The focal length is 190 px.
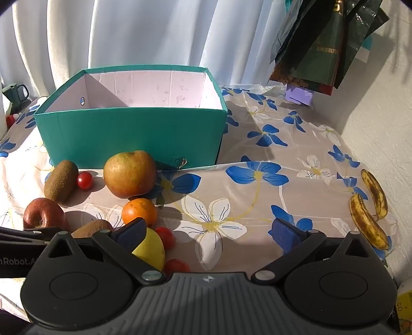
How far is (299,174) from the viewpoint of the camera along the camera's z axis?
13.42 inches

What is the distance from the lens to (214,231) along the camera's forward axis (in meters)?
0.238

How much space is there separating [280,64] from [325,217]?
1.214 ft

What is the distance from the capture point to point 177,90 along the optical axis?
0.403 metres

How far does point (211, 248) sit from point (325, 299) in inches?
7.56

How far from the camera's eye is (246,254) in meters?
0.219

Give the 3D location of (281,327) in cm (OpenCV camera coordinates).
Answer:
(1.8, 3.8, 3.3)

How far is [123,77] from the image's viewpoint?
1.158ft

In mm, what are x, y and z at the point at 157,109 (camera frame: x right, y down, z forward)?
(-61, -76, 217)

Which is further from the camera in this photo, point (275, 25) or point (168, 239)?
point (275, 25)

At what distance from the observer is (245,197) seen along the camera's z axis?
0.927ft

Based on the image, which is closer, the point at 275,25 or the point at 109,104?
the point at 109,104

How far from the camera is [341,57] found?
0.970 feet

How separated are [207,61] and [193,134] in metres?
0.402

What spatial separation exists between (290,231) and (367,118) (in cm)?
53.9

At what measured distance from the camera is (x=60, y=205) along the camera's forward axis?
0.703 ft

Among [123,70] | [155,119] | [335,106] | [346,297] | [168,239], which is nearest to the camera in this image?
[346,297]
